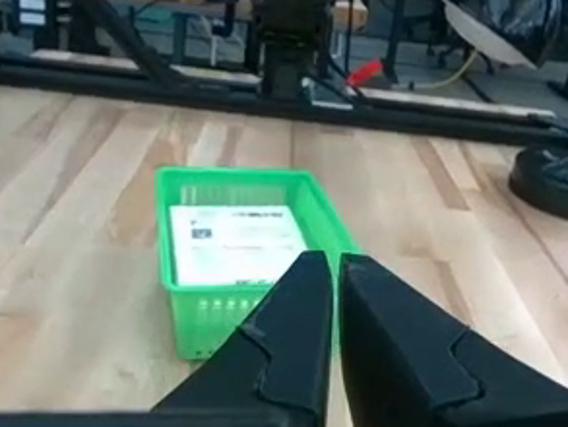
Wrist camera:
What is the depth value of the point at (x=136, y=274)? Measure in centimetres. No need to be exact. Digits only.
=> 42
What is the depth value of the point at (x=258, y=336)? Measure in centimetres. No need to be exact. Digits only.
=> 7
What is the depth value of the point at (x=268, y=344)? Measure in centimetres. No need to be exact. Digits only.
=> 7
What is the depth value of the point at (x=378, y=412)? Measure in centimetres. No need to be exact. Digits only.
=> 8
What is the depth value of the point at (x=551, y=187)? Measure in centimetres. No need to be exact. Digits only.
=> 58
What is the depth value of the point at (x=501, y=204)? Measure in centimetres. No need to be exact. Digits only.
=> 60
